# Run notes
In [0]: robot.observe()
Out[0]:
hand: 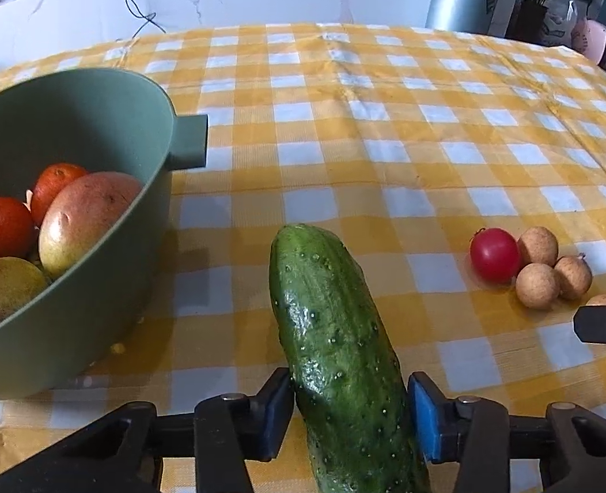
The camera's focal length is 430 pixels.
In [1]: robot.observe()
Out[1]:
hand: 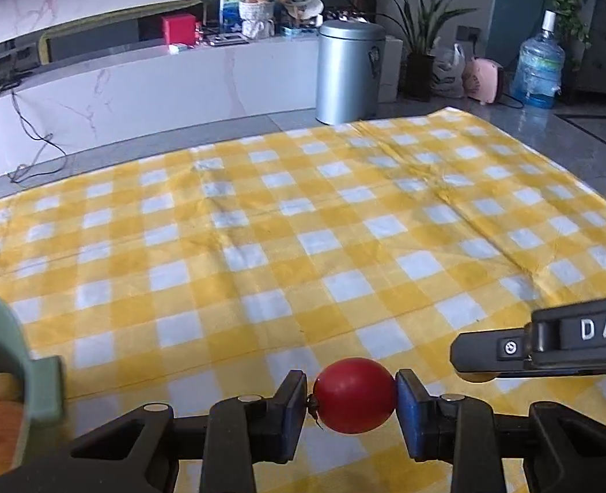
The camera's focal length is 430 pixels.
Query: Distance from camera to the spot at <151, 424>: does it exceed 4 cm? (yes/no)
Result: Yes.
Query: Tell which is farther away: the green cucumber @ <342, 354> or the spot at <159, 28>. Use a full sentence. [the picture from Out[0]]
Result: Out of the green cucumber @ <342, 354> and the spot at <159, 28>, the one further from the camera is the spot at <159, 28>.
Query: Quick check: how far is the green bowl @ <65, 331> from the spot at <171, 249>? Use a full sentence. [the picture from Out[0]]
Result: The distance of the green bowl @ <65, 331> from the spot at <171, 249> is about 10.5 cm.
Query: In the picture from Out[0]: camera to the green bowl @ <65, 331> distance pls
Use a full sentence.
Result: From the lens, the green bowl @ <65, 331> is about 13.5 cm away.
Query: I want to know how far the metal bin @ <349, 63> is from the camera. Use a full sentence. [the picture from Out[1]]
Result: The z-distance from the camera to the metal bin @ <349, 63> is 147.8 cm.
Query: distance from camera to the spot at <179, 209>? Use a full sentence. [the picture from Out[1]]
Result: From the lens, the spot at <179, 209> is about 39.5 cm away.
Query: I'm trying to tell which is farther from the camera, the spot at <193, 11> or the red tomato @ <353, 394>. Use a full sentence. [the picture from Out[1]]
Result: Comparing how far the spot at <193, 11> and the red tomato @ <353, 394> are from the camera, the farther is the spot at <193, 11>.
